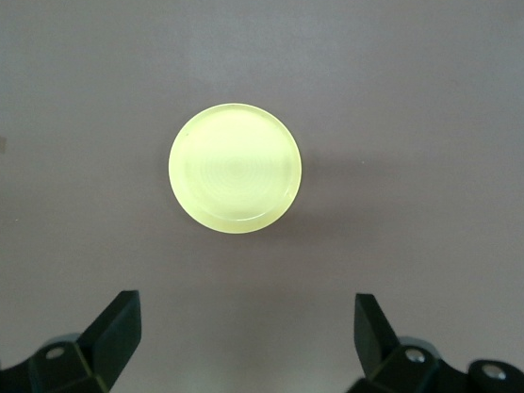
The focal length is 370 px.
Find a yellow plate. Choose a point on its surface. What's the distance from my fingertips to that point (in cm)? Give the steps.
Where the fingertips would meet: at (250, 301), depth: about 16.4 cm
Yellow plate: at (236, 167), depth: about 52.3 cm
Ahead = object depth - fingertip depth = 52.3 - 16.4 = 35.9 cm
Right of the fingertips: about -4.5 cm
Down from the fingertips: about -6.1 cm
Total distance = sqrt(ahead^2 + right^2 + down^2) = sqrt(35.9^2 + (-4.5)^2 + (-6.1)^2) = 36.7 cm
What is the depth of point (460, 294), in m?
0.56
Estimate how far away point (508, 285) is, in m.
0.56
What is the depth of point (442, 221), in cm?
54.4
